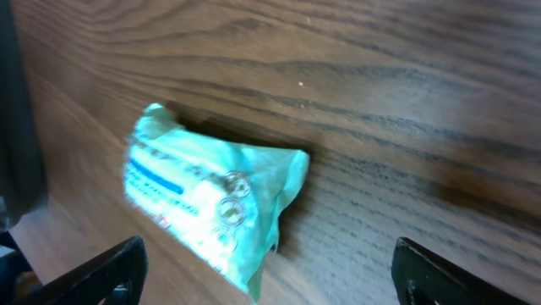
Checking: how far is the spot at 128,62 from my camera right now?
1: 20.7 cm
2: 12.8 cm
-> 1
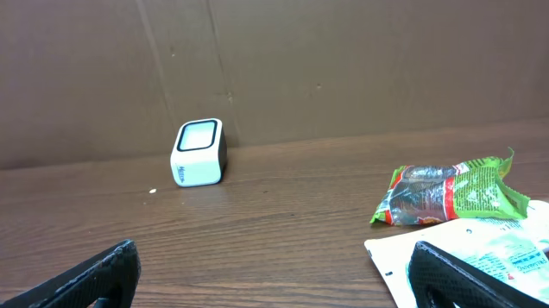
Checking: how far is the spot at 406,12 from my camera right now?
1: 186.2 cm
2: 97.1 cm
3: 26.4 cm
4: 50.7 cm
-> 4
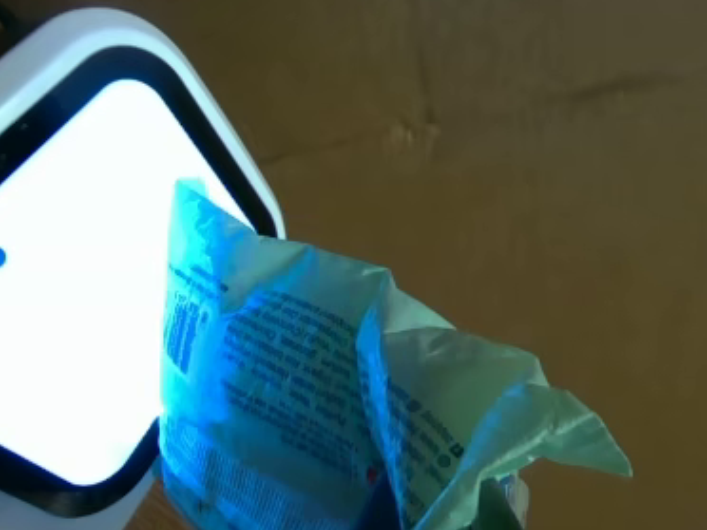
Checking: how far is the spot at 466,432 from my camera right now?
1: 8.6 cm
2: 5.0 cm
3: 14.8 cm
-> 1
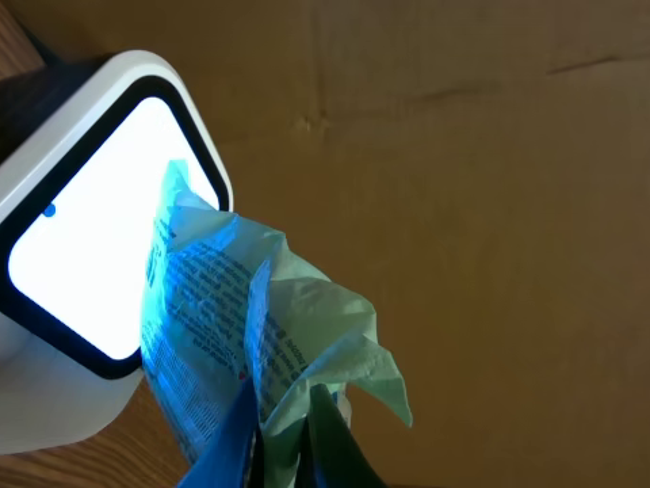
Checking: how far is the spot at 115,457 from my camera right now?
1: 34.5 cm
2: 56.4 cm
3: 92.3 cm
4: 21.1 cm
-> 4
